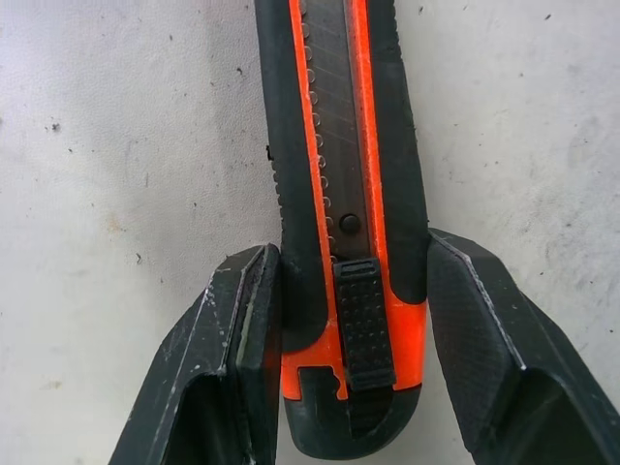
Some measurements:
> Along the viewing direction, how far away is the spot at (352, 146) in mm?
91
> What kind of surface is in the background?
It is a pale grey-white surface with small dark specks and marks.
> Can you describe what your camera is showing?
An orange and black utility knife lies between two dark gripper fingers, over a pale, speckled surface.
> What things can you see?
A utility knife and two gripper fingers
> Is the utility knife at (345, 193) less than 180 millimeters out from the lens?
yes
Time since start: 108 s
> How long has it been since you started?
108 seconds
